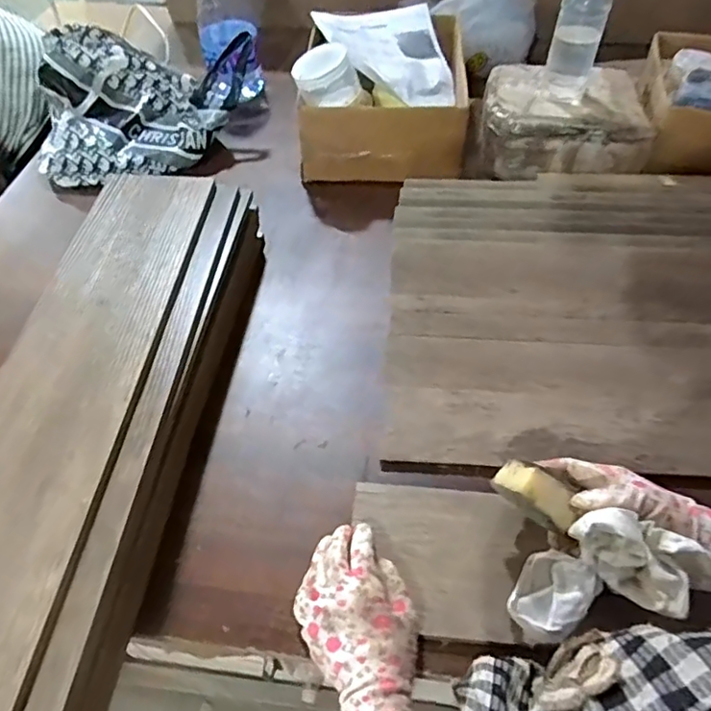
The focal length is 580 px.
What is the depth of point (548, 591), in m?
0.482
